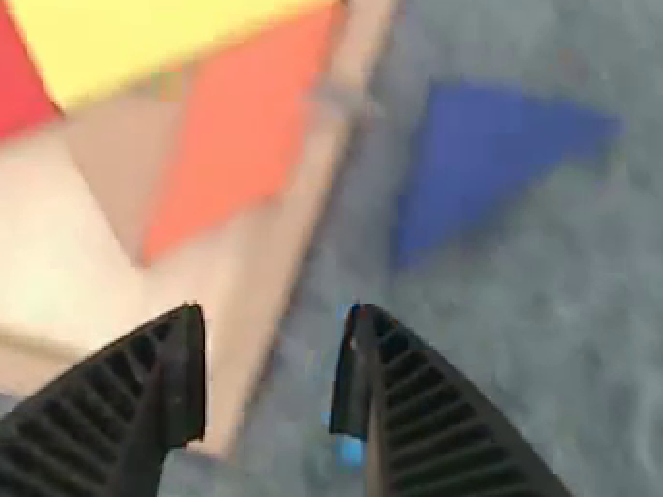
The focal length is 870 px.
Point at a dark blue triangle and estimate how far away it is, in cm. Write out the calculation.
Position in the image: (484, 147)
Edges: (439, 81), (509, 199)
Span in pixels = √((509 - 439)² + (199 - 81)²) = 137 px
Physical span ≈ 3.5 cm
Distance from the camera = focal length × physical span / span in pixels = 870 × 3.5 / 137 = 22.2 cm
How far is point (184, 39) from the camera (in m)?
0.21
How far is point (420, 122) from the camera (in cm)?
22.4
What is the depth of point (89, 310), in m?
0.21
